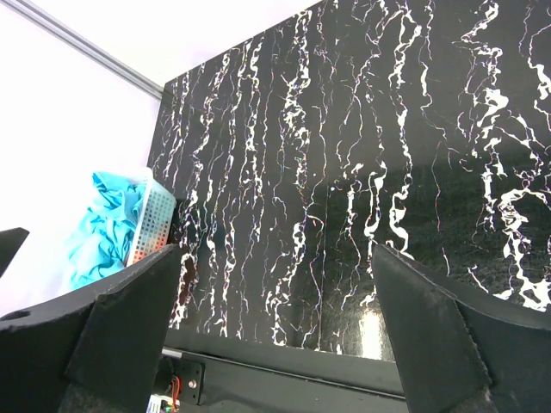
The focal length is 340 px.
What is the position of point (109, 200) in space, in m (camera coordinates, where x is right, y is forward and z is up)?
(-0.362, 0.717, 0.022)

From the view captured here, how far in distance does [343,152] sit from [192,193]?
0.39 meters

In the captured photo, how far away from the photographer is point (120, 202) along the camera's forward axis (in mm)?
724

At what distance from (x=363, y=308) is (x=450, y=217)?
17.2 centimetres

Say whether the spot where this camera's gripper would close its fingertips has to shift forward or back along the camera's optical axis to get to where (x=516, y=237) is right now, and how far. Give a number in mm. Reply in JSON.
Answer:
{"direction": "forward", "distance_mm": 246}

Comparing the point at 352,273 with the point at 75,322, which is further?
the point at 352,273

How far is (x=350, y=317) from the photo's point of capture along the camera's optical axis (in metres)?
0.49

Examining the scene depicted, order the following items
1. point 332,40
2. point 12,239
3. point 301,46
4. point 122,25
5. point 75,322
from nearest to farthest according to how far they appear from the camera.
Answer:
point 75,322, point 12,239, point 332,40, point 301,46, point 122,25

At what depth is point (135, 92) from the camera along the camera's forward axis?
100.9 cm

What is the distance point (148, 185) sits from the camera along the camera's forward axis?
28.33 inches

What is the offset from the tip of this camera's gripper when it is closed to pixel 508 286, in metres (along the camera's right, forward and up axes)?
(0.267, 0.236, -0.069)

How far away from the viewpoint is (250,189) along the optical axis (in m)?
0.68

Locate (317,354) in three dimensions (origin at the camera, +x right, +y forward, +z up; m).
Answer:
(0.057, 0.500, -0.215)

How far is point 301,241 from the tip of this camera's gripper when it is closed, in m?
0.43

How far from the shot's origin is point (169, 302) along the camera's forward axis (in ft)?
0.44

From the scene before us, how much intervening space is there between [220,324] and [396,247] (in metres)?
0.35

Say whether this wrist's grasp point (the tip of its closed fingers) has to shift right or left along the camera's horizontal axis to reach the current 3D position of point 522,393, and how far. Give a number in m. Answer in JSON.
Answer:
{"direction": "right", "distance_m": 0.047}

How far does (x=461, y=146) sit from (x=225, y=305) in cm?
47.3

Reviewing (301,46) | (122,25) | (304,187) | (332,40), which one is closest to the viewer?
(304,187)

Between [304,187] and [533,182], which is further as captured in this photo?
[304,187]

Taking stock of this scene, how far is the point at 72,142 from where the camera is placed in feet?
2.80

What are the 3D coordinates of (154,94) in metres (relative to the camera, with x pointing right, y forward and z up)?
(-0.389, 1.047, 0.363)

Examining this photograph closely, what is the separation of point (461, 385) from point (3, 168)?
0.93 m

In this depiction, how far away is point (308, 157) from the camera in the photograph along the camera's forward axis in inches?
24.28

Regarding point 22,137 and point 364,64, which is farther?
point 22,137

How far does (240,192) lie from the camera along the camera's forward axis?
2.291 ft

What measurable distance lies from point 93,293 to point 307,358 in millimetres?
472
